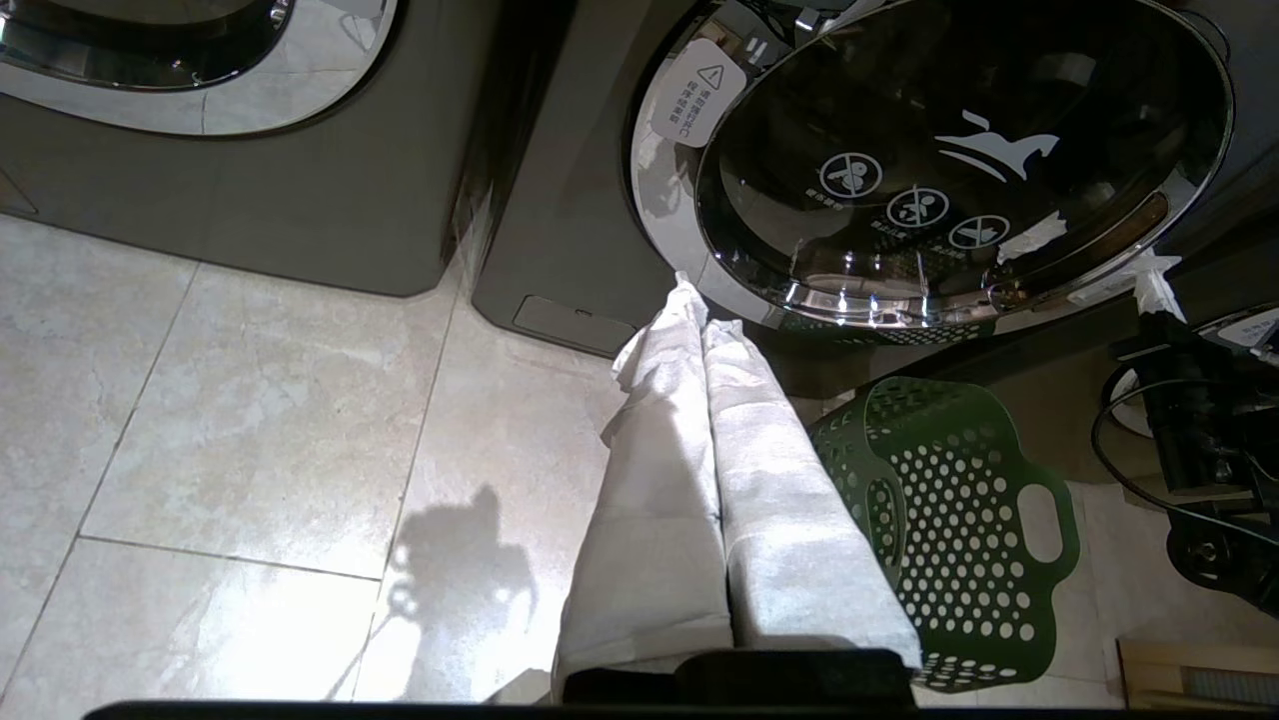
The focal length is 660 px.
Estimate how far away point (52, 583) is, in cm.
73.5
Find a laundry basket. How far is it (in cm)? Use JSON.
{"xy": [930, 468], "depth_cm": 104.2}
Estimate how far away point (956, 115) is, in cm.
53.5
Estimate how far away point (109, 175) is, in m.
0.708
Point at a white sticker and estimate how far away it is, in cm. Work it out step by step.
Location: (703, 81)
Endpoints: (666, 75), (722, 113)
Size in the image = sqrt((722 - 666)**2 + (113 - 75)**2) = 68 px
Real size ~ 5.6 cm
Distance = focal length * real size / size in the image = 660 * 5.6 / 68 = 54.4 cm
